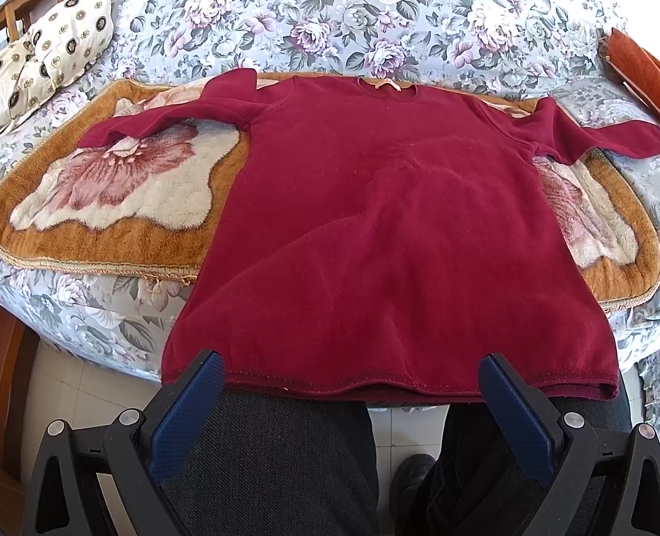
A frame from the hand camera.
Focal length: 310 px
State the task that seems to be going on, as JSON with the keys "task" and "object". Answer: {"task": "laying out or folding clothing", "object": "dark red long-sleeved top"}
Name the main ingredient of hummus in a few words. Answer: Chickpeas
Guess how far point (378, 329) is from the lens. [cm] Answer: 19.8 cm
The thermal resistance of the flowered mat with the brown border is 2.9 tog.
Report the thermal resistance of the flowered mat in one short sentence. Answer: The flowered mat has a thermal resistance of 2.9 tog.
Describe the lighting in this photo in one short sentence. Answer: The scene is brightly lit, and the top right corner looks washed out.
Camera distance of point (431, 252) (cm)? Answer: 24.0 cm
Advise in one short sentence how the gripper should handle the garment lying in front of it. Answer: Pinch the fabric gently near a hem or edge and move it slowly so it doesn't bunch up.
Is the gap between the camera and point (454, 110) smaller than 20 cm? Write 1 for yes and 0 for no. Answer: 0
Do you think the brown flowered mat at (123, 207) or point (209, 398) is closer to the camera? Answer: point (209, 398)
